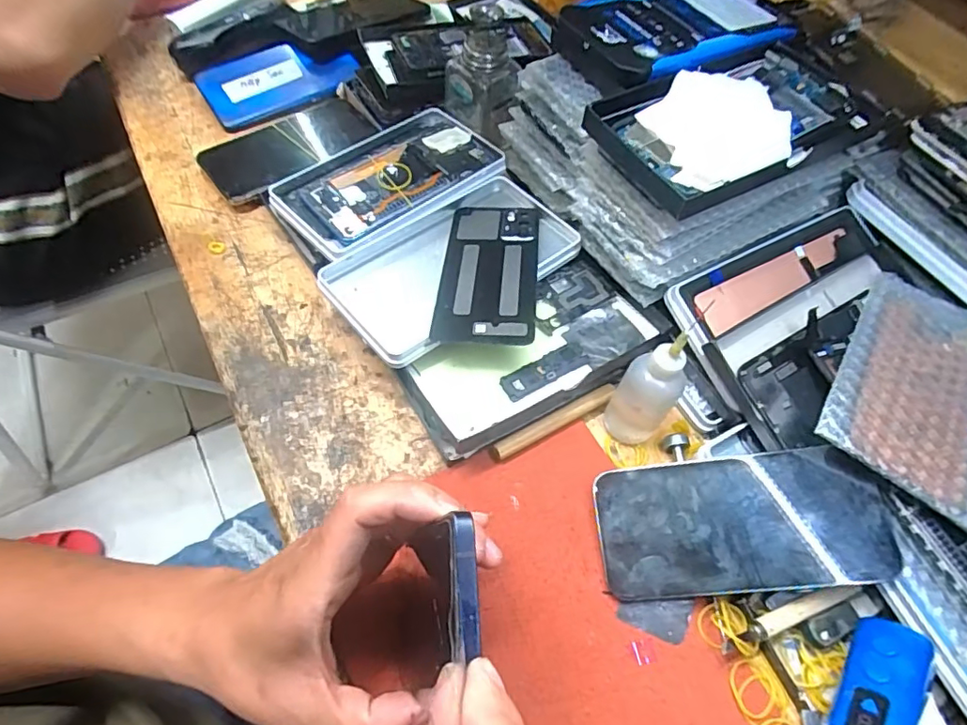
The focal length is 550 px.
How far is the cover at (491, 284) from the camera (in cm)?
41.6
